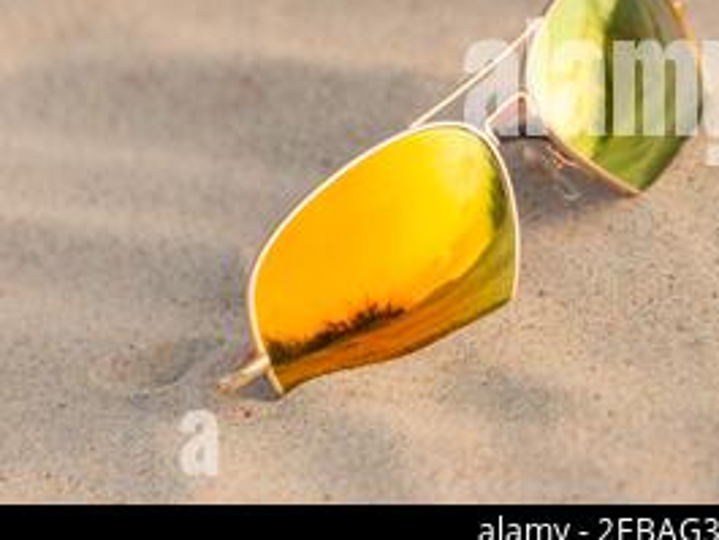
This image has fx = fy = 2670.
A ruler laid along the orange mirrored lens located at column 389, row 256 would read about 6.2 centimetres.
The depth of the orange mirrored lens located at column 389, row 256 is 55.2 centimetres.
